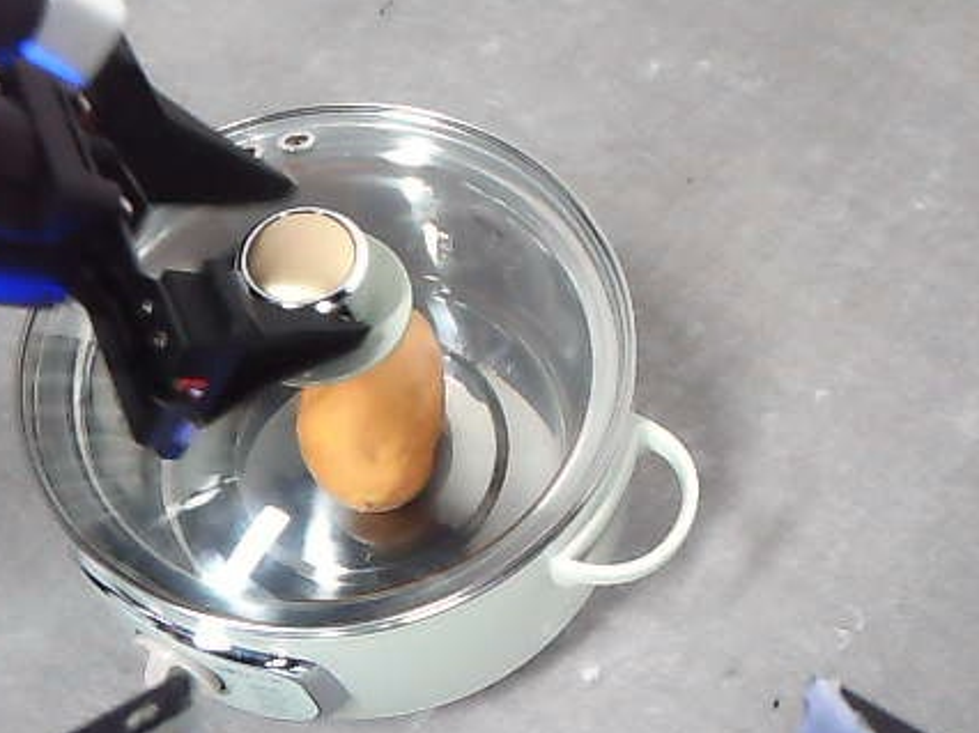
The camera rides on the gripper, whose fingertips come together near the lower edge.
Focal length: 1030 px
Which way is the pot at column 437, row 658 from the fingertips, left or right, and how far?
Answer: left: 25mm
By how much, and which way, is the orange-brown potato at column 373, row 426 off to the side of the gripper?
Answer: left: 53mm
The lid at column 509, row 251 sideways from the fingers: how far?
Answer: right: 3mm
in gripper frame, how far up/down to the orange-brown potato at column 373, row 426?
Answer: down: 53mm
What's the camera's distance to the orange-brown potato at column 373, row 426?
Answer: ~430mm
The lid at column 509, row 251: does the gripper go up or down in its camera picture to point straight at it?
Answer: up
